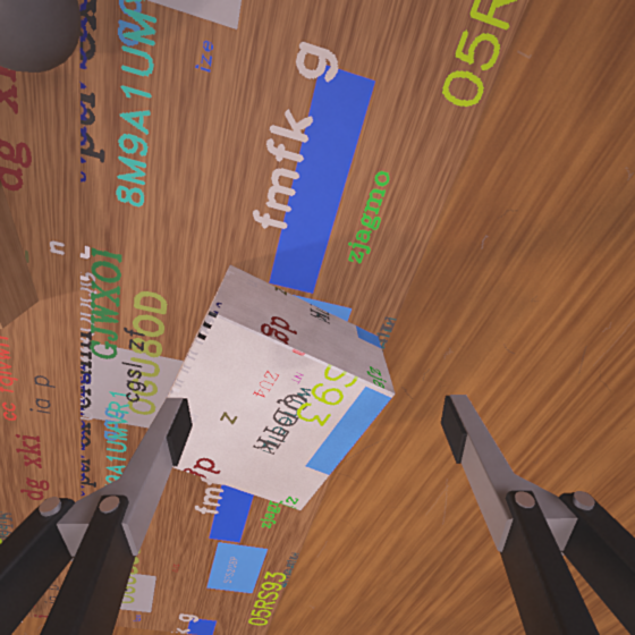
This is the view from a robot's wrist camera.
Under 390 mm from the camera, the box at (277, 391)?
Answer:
yes
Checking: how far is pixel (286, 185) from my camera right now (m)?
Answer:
0.180 m
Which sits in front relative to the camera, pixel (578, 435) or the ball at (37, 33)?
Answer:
the ball at (37, 33)
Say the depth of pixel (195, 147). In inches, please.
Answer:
6.8 in
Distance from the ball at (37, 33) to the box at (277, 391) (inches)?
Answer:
5.8 in
